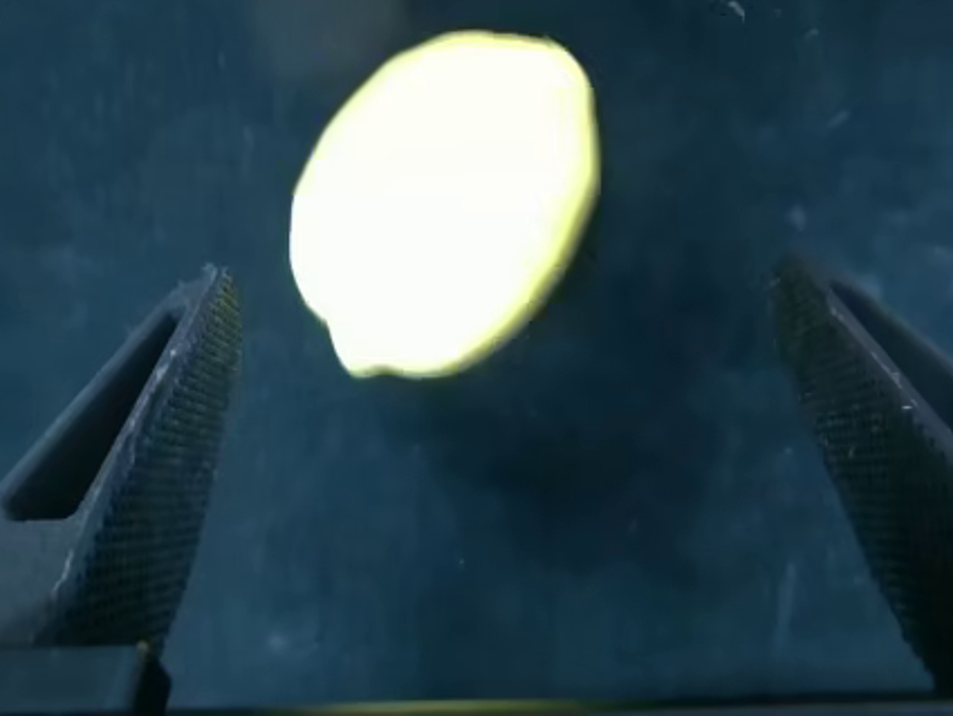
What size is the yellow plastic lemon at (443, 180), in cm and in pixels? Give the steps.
Actual size ≈ 7.8 cm
Endpoints: (443, 37), (443, 373)
Apparent size = 373 − 37 = 336 px
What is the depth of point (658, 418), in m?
0.23
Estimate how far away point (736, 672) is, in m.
0.28
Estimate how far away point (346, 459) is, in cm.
23.7
